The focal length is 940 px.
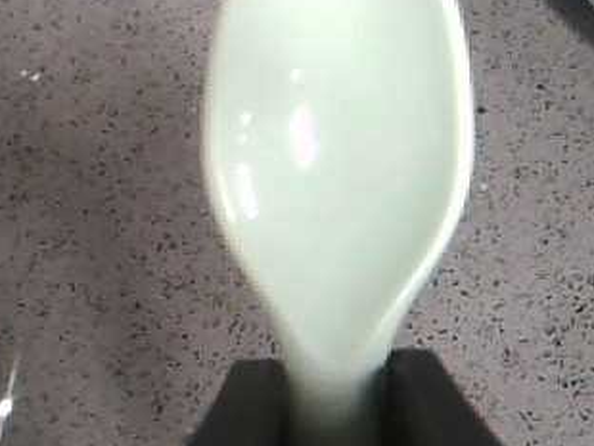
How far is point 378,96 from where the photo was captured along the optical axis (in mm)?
122

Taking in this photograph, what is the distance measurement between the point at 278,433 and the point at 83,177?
23.2cm

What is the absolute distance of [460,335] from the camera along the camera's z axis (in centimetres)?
29.6

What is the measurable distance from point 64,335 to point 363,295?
0.662 ft

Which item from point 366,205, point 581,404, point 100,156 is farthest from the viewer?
point 100,156

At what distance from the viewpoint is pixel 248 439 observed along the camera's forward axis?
0.311 feet

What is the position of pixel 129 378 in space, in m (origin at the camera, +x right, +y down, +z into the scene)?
(-0.052, 0.048, 0.295)

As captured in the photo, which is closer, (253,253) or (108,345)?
(253,253)

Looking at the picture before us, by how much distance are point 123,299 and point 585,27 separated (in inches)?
7.32

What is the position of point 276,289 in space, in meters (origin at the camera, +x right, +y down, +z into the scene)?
(-0.003, 0.009, 0.120)

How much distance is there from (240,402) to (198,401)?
19.4cm

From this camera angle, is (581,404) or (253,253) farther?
(581,404)

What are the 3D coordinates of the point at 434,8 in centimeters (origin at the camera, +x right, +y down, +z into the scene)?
(1.8, -2.8, 12.1)

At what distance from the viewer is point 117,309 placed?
30.3 cm

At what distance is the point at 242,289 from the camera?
0.303 metres

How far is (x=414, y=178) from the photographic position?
12.0cm

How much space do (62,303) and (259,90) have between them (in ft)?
0.647

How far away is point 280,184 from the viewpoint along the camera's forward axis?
0.406ft

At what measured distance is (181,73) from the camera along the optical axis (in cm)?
33.1

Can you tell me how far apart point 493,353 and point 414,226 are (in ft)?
0.607

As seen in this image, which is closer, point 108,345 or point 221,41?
point 221,41

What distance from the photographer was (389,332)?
0.116m

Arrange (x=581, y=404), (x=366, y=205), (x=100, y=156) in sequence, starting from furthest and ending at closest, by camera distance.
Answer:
(x=100, y=156)
(x=581, y=404)
(x=366, y=205)
